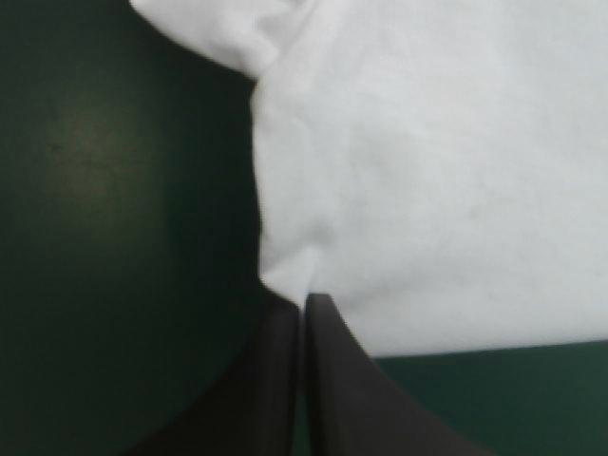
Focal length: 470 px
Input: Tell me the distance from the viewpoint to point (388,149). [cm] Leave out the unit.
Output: 12.3
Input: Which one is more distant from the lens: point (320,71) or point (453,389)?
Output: point (453,389)
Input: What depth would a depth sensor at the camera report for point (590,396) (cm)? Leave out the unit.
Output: 14.9
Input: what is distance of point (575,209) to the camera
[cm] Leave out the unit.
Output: 13.3
